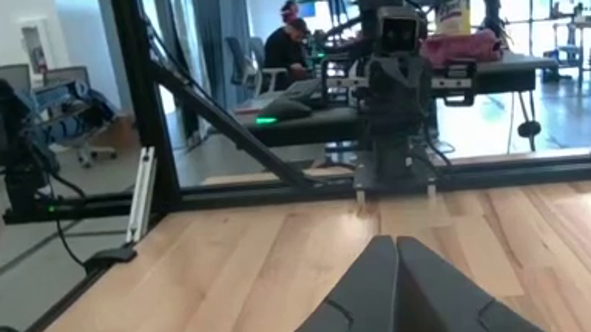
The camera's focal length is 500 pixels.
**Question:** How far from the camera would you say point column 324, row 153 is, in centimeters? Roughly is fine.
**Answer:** 106 cm.

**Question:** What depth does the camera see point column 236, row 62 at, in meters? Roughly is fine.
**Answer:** 4.56 m.

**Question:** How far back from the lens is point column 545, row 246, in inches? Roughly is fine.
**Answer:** 21 in.

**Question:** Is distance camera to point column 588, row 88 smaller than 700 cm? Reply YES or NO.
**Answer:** YES.

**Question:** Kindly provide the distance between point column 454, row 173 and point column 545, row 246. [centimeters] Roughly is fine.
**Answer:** 25 cm.

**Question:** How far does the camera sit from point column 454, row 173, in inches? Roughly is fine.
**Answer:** 30 in.

